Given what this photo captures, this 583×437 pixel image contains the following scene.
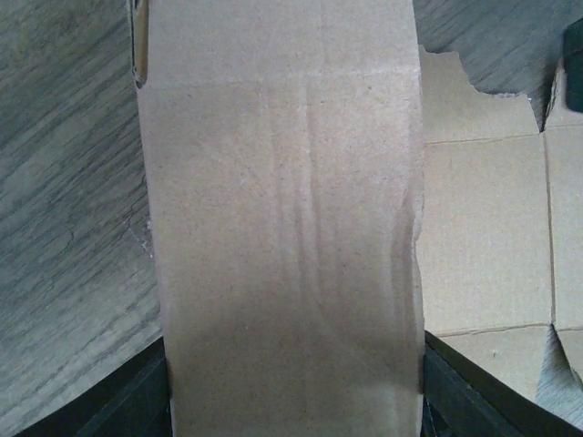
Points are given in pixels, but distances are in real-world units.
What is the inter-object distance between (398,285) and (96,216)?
0.162m

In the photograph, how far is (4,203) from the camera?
17.8cm

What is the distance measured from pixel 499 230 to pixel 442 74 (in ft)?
0.284

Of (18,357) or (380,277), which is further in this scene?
(18,357)

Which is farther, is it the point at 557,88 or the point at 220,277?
the point at 557,88

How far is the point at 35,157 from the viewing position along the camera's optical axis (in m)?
0.177

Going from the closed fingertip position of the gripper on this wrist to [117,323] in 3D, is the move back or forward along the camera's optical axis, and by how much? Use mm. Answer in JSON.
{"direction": "forward", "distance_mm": 87}

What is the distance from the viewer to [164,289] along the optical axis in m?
0.072

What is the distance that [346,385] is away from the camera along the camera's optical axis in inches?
2.96

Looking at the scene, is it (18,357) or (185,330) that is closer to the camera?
(185,330)

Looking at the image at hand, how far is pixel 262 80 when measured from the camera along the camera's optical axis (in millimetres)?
70

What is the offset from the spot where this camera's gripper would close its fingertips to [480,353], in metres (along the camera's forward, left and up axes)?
(0.094, -0.098, -0.036)

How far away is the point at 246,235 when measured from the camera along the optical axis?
7.2 centimetres

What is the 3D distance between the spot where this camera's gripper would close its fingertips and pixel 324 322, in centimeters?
2.6

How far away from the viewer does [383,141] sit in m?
0.071

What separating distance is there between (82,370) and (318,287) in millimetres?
171

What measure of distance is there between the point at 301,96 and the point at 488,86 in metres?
0.156

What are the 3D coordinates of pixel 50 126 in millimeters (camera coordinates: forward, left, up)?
(177, 123, 48)

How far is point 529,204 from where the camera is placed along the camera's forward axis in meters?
0.185

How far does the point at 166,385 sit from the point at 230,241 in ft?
0.116

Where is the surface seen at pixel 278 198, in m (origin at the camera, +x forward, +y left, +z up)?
(0.071, 0.003, 0.005)

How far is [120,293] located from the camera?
18.2cm

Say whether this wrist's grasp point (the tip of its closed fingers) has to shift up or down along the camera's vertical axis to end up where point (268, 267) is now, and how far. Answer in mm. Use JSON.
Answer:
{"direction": "up", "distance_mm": 25}

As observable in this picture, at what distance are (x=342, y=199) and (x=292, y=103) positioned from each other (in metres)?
0.021

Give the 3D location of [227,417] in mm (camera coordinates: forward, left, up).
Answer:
(75, 14, -41)
